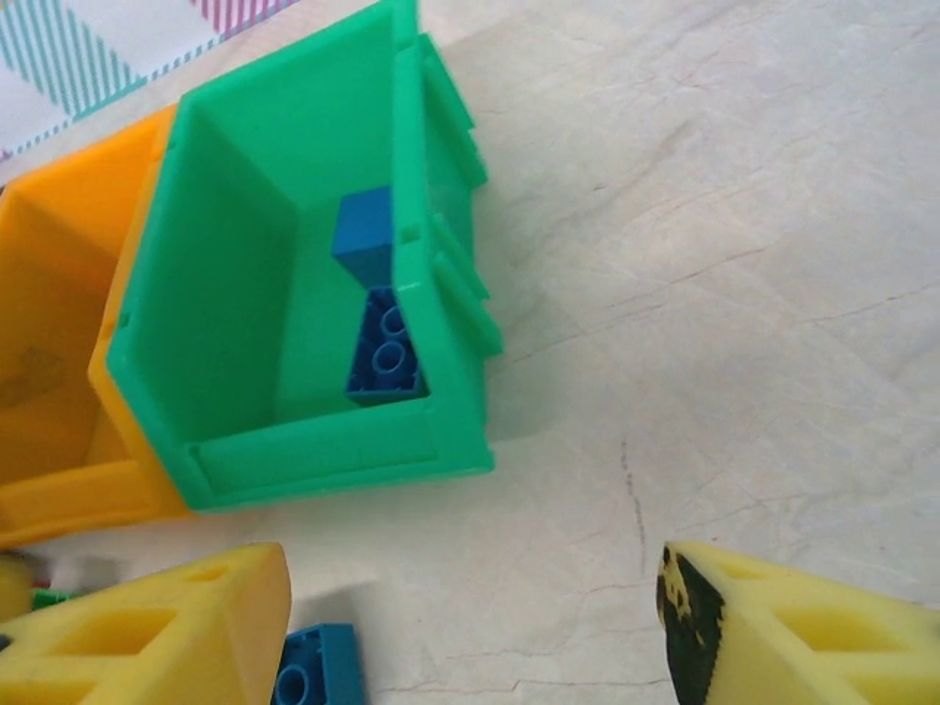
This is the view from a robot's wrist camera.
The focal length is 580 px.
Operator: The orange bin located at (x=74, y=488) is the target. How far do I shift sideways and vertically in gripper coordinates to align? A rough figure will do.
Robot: left: 0.16 meters, then down: 0.08 meters
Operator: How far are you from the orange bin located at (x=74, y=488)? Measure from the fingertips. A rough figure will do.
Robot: 0.21 meters
